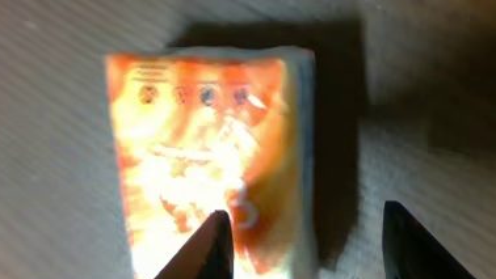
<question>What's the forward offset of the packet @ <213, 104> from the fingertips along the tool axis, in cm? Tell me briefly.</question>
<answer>1.5 centimetres or so.</answer>
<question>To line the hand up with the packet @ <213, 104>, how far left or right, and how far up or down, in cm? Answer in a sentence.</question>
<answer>Shift 1.9 centimetres to the left and 2.7 centimetres up.</answer>
